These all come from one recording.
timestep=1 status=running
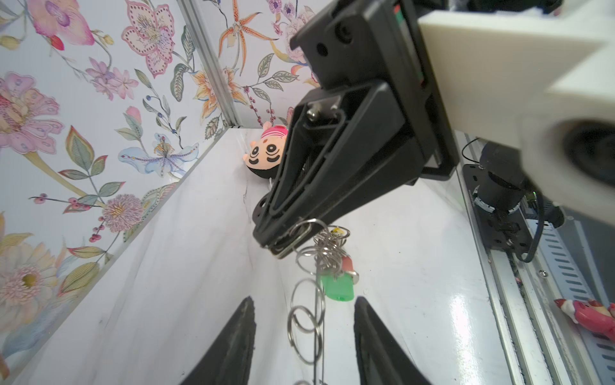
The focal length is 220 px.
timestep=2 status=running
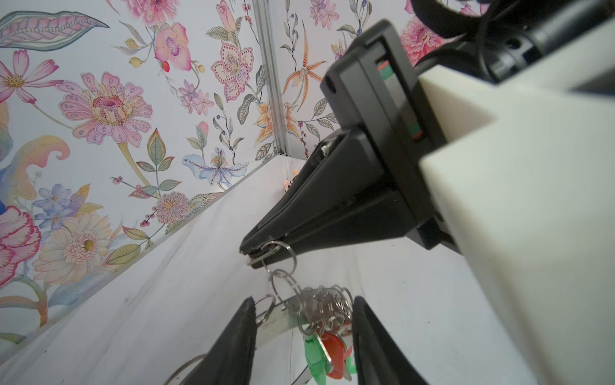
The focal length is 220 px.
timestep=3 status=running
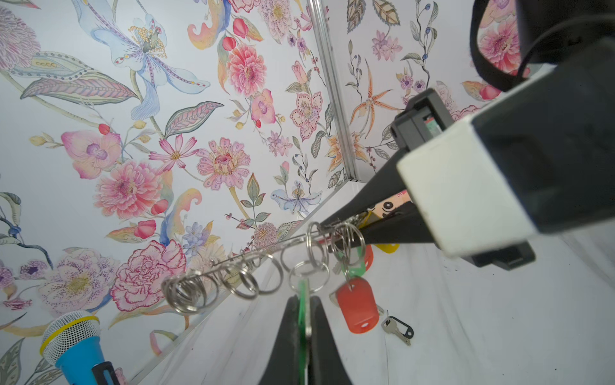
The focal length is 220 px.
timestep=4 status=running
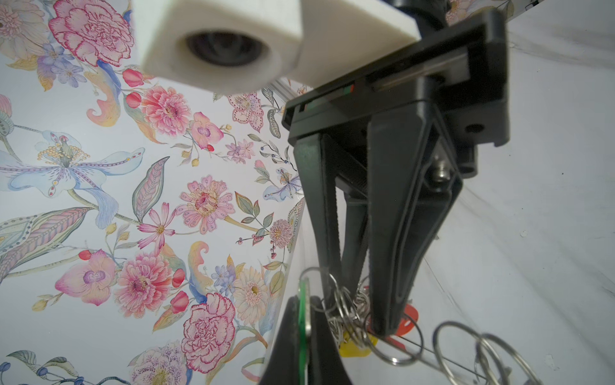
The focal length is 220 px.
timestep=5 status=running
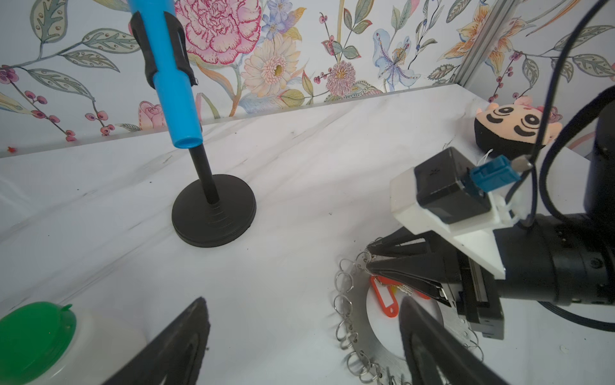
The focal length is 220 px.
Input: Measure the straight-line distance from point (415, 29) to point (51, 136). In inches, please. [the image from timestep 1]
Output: 24.3 inches or so.
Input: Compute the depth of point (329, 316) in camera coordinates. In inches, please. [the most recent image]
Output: That's 9.6 inches.
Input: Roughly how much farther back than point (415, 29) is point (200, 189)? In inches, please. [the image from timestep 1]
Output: Depth difference is 20.0 inches.
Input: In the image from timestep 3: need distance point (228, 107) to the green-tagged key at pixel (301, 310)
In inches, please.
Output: roughly 23.9 inches
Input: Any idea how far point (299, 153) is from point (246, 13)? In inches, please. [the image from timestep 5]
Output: My estimate is 10.4 inches.
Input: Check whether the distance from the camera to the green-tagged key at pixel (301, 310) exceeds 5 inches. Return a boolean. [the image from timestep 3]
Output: False
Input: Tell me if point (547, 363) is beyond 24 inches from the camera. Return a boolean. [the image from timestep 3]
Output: False
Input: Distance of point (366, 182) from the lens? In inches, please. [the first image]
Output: Close to 3.8 inches.
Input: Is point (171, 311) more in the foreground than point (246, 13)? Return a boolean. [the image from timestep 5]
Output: True
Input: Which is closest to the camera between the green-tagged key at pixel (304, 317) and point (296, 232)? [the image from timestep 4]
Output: The green-tagged key at pixel (304, 317) is nearer.
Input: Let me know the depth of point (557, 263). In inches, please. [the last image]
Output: Looks like 5.7 inches.
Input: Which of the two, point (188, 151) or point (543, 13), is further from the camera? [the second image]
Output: Point (188, 151) is farther.
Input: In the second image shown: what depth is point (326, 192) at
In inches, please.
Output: Around 3.6 inches.
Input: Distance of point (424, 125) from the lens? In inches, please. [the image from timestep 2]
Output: About 3.4 inches.
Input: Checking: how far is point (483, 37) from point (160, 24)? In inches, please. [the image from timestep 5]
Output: 34.2 inches
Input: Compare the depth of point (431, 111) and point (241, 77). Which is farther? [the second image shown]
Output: I think point (241, 77).
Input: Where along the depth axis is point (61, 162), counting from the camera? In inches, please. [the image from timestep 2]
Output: That's 16.2 inches.
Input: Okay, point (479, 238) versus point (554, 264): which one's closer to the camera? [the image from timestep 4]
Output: Point (554, 264) sits closer.
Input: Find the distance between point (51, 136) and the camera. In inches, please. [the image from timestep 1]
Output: Around 16.1 inches.
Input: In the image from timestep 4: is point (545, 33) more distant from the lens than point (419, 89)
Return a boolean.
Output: True
